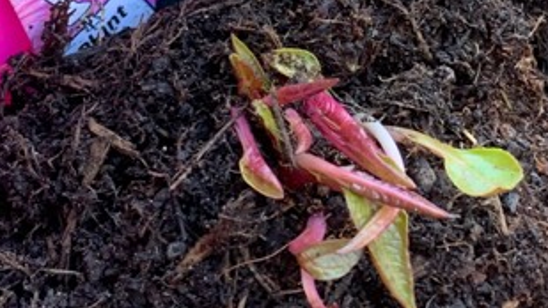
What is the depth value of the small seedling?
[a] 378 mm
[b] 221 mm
a
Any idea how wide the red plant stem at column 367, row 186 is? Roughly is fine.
4 mm
